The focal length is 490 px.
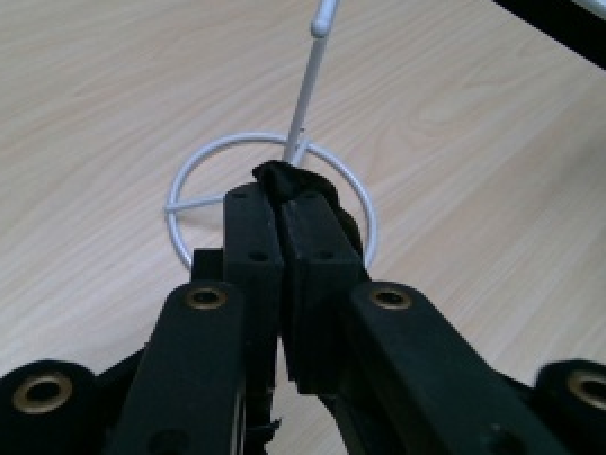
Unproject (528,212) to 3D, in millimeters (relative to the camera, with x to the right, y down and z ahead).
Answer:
(161, -11, 378)

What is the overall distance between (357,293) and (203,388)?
0.031 m

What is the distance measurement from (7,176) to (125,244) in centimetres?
9.3

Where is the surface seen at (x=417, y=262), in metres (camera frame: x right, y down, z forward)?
(0.073, 0.023, 0.330)

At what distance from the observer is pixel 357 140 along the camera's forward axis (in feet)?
1.245

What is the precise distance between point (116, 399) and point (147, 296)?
0.705 feet

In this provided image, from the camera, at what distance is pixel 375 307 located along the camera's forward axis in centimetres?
7.6

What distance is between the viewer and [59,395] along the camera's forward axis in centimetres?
5.8

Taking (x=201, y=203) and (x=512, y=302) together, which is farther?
(x=512, y=302)

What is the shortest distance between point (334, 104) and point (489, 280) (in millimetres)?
174

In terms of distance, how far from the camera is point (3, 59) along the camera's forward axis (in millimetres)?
348

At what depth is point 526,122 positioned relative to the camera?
1.432 ft

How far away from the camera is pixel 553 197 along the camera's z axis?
0.393 metres

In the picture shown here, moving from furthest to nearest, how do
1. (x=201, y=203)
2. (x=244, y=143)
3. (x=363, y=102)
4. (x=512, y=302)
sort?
(x=363, y=102)
(x=244, y=143)
(x=512, y=302)
(x=201, y=203)

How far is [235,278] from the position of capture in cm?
8.5

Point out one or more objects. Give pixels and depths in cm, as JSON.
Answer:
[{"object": "black strap", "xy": [282, 176], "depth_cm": 12.3}]

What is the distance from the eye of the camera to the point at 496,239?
357mm

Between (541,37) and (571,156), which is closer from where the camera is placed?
(571,156)
